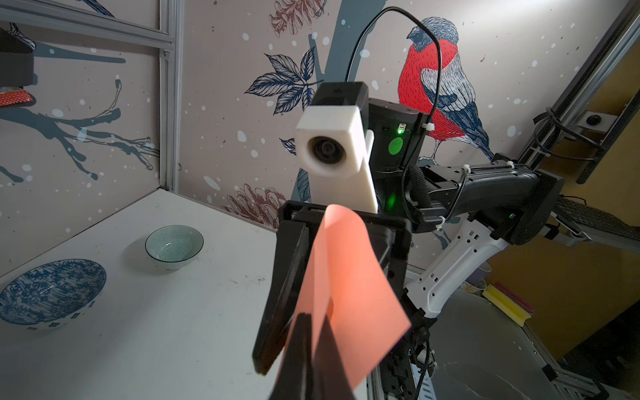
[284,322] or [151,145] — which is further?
[151,145]

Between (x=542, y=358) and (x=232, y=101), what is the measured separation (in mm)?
1150

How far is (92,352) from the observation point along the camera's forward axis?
0.358 metres

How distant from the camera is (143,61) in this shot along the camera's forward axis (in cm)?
59.5

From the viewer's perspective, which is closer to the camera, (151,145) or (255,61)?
(255,61)

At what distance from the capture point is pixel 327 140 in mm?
118

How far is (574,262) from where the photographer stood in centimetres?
78.8

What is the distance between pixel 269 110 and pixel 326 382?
0.680 m

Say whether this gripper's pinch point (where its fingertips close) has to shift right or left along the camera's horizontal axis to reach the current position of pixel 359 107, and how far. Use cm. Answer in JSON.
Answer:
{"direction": "right", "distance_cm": 2.2}

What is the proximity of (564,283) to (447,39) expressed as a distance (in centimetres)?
94.1

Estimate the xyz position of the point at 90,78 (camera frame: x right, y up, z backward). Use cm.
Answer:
(-49.4, 23.8, -48.9)

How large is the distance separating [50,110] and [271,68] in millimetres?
469

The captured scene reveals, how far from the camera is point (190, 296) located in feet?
1.579

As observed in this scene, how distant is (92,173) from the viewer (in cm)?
55.7

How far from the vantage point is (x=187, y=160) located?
2.520ft

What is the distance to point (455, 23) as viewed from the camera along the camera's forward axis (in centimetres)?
53.1

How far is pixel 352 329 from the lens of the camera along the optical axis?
89 millimetres

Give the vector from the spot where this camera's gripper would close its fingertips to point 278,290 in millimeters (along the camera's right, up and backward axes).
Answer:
(-21, 0, -31)

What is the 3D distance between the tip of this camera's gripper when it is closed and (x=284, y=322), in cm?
3.7

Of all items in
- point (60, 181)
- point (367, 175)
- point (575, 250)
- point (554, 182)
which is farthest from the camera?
point (575, 250)

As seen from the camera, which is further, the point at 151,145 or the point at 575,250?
the point at 575,250

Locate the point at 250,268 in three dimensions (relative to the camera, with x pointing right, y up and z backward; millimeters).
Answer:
(-173, -181, -594)

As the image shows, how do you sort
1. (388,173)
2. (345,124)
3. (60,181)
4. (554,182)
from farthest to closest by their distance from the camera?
(60,181) → (554,182) → (388,173) → (345,124)

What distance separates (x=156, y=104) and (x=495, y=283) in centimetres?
128.0

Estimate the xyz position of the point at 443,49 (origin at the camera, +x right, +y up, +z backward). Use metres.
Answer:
(0.316, 0.337, -0.553)

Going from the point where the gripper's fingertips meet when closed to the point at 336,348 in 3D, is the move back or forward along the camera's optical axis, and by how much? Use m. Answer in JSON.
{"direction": "back", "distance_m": 0.026}

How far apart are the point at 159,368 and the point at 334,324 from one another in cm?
44.1
